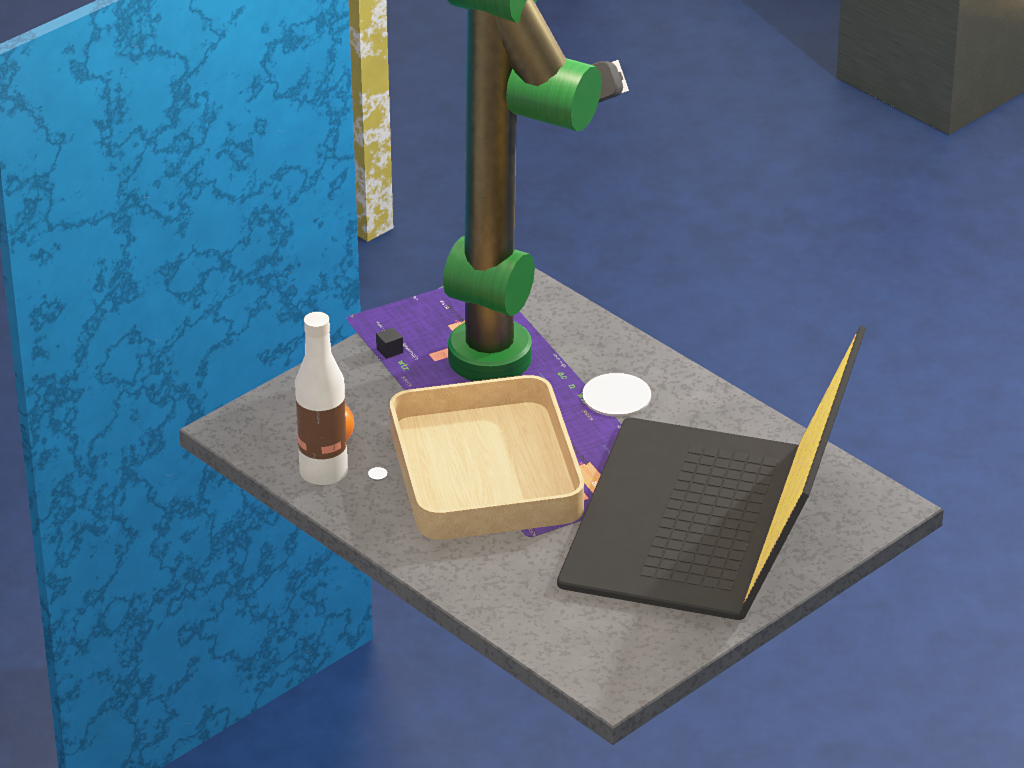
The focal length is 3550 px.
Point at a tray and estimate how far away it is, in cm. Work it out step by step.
Position in the image: (486, 457)
Edge pixels: (400, 467), (571, 446)
Span in pixels = sqrt((571 - 400)**2 + (467 - 446)**2) = 172 px
Physical span ~ 21.8 cm
Depth = focal length * physical span / span in pixels = 3550 * 21.8 / 172 = 449.9 cm
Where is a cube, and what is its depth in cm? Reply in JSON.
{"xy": [389, 343], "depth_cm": 459.7}
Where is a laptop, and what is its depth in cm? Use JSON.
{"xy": [696, 511], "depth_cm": 433.3}
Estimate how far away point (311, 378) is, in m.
4.31
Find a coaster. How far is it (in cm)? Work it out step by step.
Position in the image: (616, 394)
Edge pixels: (583, 395), (650, 395)
Span in pixels = 650 - 583 = 67 px
Physical span ~ 8.6 cm
Depth = focal length * physical span / span in pixels = 3550 * 8.6 / 67 = 455.7 cm
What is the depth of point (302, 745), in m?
5.34
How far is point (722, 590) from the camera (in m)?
4.21
